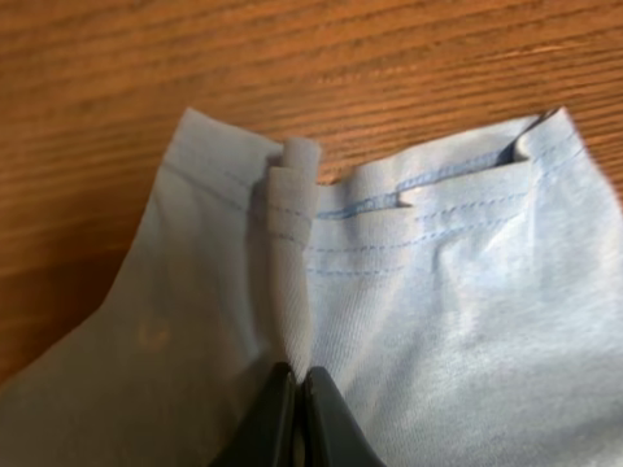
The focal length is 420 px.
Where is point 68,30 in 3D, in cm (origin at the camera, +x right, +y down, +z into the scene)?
(-6.7, -5.6, 11.4)

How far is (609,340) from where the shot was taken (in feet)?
0.41

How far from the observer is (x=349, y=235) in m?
0.12

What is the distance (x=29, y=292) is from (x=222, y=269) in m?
0.05

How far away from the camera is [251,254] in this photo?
0.11 m

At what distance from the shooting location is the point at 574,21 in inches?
5.43

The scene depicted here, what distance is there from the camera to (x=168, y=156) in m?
0.12

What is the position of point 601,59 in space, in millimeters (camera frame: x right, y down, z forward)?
(95, -57, 139)

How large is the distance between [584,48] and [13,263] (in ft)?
0.60

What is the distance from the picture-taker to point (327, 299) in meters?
0.11

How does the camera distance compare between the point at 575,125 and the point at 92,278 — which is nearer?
the point at 92,278

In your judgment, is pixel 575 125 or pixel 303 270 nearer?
pixel 303 270

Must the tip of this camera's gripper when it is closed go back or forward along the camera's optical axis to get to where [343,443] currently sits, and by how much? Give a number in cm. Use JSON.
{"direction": "back", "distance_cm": 3.5}

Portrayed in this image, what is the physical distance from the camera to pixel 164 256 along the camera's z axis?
112mm

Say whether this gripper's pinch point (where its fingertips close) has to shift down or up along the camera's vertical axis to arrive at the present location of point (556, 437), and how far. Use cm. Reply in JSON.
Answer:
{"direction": "down", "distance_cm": 2.4}

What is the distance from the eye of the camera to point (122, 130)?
0.11 meters

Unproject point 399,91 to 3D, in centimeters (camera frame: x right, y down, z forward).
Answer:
(2.6, -4.3, 12.7)

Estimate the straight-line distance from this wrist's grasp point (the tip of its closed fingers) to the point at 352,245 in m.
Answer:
0.04

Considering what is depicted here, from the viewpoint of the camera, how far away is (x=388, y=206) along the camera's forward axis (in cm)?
11.7

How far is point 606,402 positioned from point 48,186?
168 mm

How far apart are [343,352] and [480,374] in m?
0.04

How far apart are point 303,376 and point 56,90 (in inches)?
3.97

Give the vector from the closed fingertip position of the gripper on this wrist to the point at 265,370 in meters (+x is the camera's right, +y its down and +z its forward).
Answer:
(-0.009, 0.001, 0.012)

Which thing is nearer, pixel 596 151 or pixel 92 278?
pixel 92 278

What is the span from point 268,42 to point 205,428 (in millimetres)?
108
